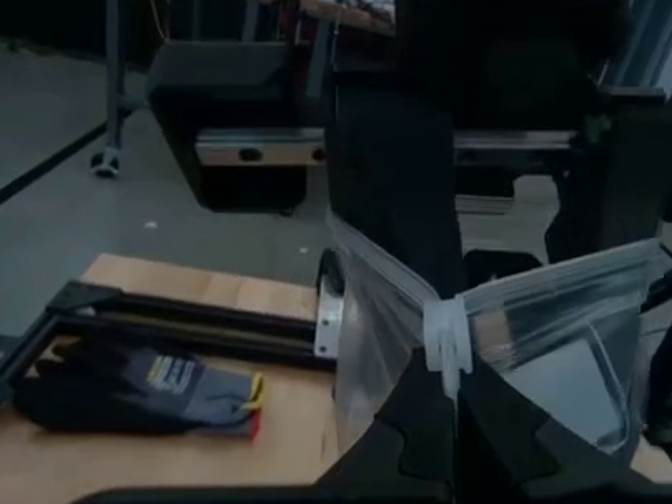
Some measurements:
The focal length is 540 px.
If you measured from the camera, would the spot at (554, 370) or the spot at (278, 416) be closer? spot at (554, 370)
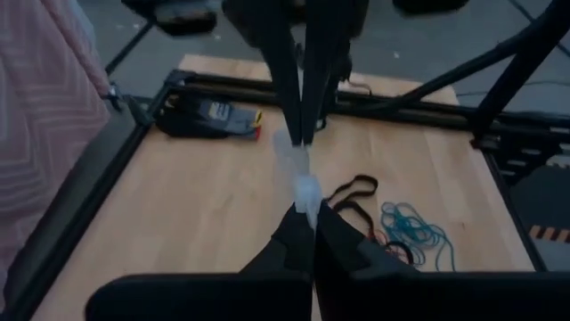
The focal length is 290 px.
If you measured from the camera, would the spot at (379, 236) or the spot at (46, 91) be closer? spot at (379, 236)
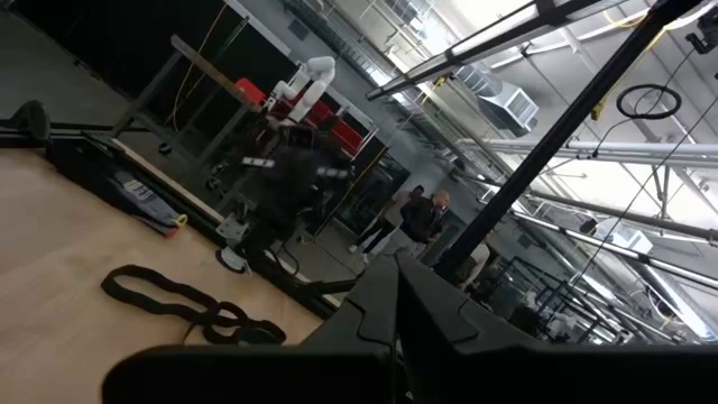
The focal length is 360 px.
If you measured from the camera, would the spot at (669, 333) or the spot at (304, 72) be closer? spot at (304, 72)
